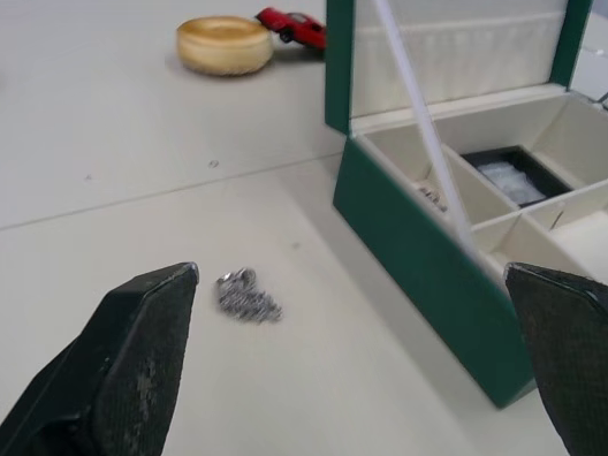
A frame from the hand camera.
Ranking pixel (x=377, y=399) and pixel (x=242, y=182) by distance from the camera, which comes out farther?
It's pixel (x=242, y=182).
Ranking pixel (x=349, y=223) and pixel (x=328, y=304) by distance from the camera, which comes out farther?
It's pixel (x=349, y=223).
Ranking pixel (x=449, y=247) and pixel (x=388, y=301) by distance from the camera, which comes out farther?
It's pixel (x=388, y=301).
